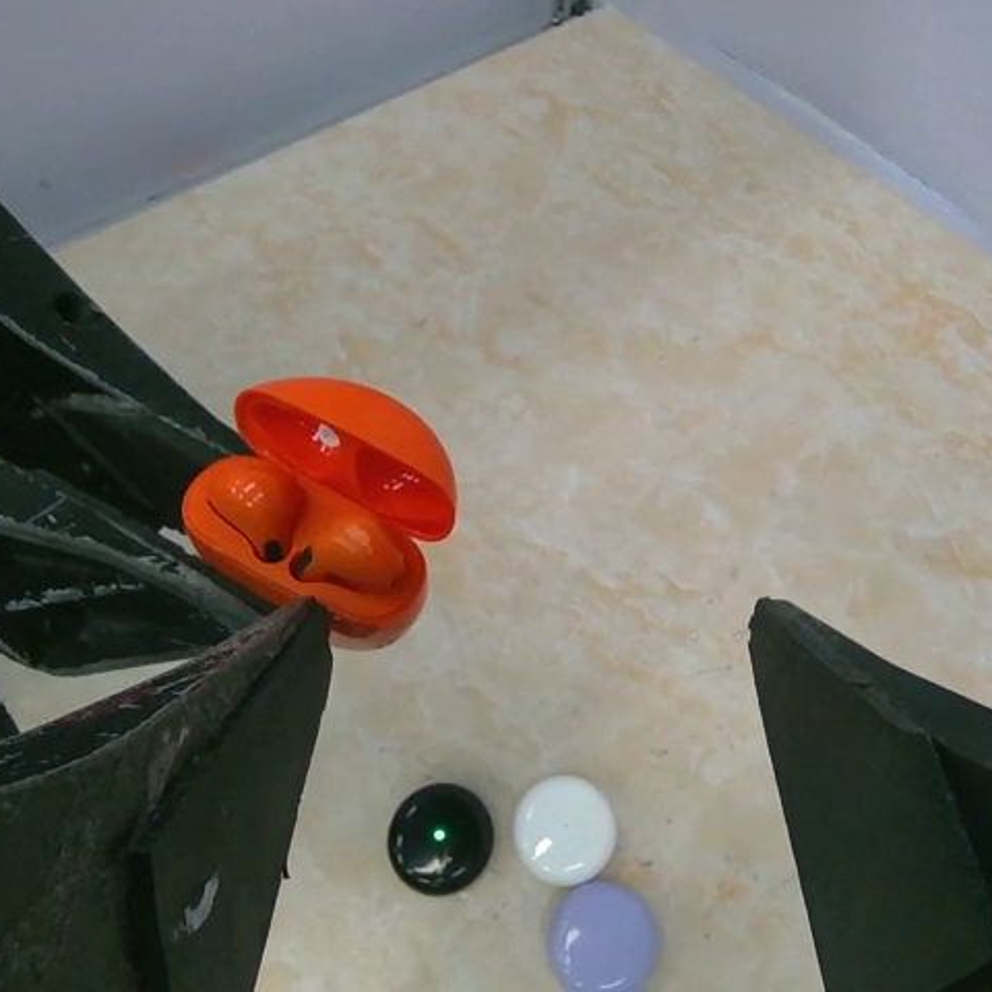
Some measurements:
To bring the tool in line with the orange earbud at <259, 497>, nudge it left.
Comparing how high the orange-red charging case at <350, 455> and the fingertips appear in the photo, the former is higher.
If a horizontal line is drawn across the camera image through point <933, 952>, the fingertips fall above it.
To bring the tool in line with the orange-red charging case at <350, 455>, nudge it left.
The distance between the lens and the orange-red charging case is 15.0 cm.
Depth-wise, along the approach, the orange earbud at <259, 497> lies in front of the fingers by 1.4 cm.
